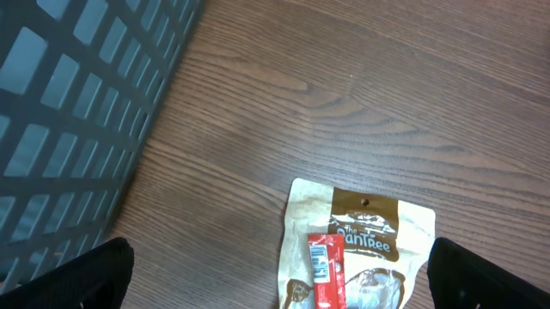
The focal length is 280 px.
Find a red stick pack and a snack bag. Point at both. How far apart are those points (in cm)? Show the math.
Red stick pack: pixel (325, 244), depth ≈ 26.0 cm
Snack bag: pixel (387, 227), depth ≈ 27.7 cm
Gap across the image ≈ 6.6 cm
Depth gap = 27.7 − 26.0 = 1.7 cm
Distance = √(gap across the image² + depth gap²) = √(6.6² + 1.7²) = 6.8 cm
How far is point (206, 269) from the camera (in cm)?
28.4
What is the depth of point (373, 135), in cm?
30.6
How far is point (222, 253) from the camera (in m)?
0.286
